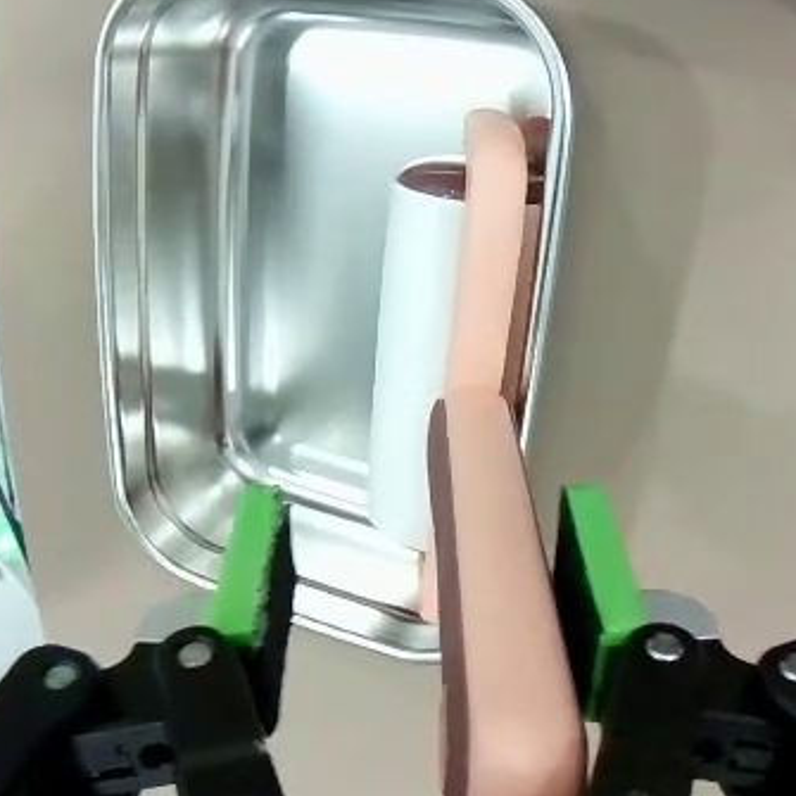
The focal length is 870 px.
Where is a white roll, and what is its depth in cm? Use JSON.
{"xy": [419, 298], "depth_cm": 21.0}
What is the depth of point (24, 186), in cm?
30.8
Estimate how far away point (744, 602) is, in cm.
25.4
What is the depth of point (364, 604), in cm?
24.8
